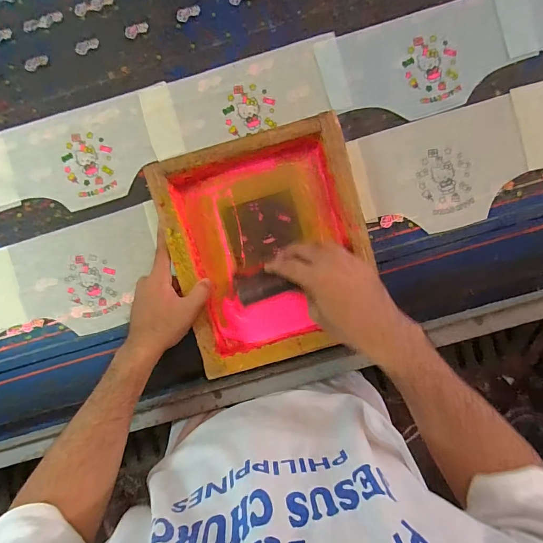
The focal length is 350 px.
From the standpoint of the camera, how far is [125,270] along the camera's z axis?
0.50m

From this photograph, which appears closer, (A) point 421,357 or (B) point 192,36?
(A) point 421,357

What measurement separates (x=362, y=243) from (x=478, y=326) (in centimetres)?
21.5

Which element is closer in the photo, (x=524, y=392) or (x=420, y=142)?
(x=420, y=142)

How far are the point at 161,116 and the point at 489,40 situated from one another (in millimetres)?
465

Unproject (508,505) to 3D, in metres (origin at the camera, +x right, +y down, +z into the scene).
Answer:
(0.197, 0.196, 0.295)

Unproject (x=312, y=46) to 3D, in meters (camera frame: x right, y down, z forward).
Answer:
(0.056, -0.308, 0.508)

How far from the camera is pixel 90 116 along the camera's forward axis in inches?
19.83

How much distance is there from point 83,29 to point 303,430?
2.003 feet

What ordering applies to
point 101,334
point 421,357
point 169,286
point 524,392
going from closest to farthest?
point 421,357 < point 169,286 < point 101,334 < point 524,392

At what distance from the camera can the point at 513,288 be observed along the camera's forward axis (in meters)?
0.52

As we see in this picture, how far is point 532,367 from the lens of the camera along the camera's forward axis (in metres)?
1.48

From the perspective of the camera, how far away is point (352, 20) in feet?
1.70

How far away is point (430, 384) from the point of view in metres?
0.34

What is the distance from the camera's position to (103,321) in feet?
1.62

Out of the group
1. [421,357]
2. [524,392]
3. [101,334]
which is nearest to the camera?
[421,357]

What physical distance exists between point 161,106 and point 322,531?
0.52 m

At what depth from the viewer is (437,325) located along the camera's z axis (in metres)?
0.50

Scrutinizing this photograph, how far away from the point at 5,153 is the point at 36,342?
27.5 cm

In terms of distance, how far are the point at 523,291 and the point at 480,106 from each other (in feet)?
0.86

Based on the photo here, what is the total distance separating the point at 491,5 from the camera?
520 mm

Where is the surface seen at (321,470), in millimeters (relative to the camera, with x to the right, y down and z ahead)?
(43, 172, 300)

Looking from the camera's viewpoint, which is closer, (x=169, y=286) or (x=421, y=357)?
(x=421, y=357)
